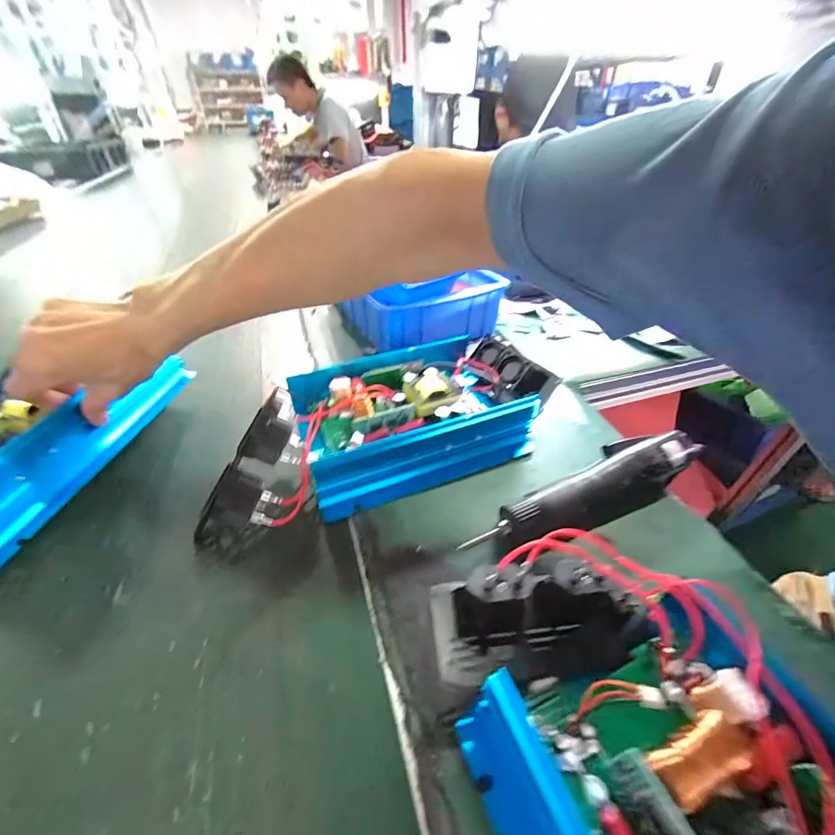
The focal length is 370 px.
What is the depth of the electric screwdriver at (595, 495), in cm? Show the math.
Edges: (457, 550), (698, 444)
Real span parallel to the image plane ≈ 22.1 cm
Span in the image = √((698 − 457)² + (550 − 444)²) = 263 px
Distance from the camera = focal length × real span / span in the image = 370 × 22.1 / 263 = 31.1 cm
